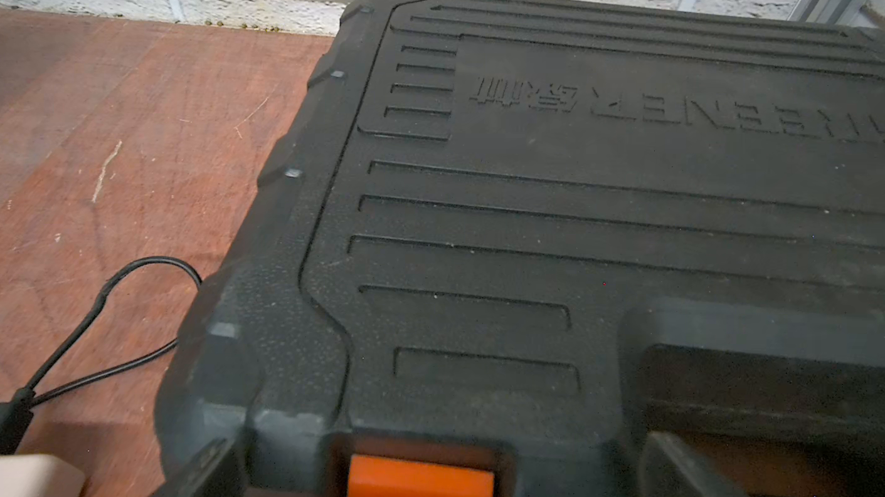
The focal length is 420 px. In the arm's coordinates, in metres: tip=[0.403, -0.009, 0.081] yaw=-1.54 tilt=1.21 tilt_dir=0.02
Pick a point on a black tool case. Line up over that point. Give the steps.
Black tool case: at (584, 209)
Spot straight below the gripper: (449, 465)
Gap right in the picture ≈ 0.046 m
Gap up in the picture ≈ 0.077 m
Picture right, in the arm's axes = (cos(yaw), sin(yaw)) = (cos(-1.54), sin(-1.54)) = (0.031, -1.000)
Picture up, in the arm's axes = (-sin(yaw), cos(yaw)) = (1.000, 0.031)
Move = gap right × picture right + gap up × picture up = 0.046 × (0.031, -1.000) + 0.077 × (1.000, 0.031) = (0.078, -0.044) m
Target = tip + move = (0.403, -0.009) + (0.078, -0.044) = (0.481, -0.053) m
Length of the move = √(0.078² + (-0.044)²) = 0.090 m
Lined up before moving (within 0.02 m)? 0.090 ≥ 0.02, so no
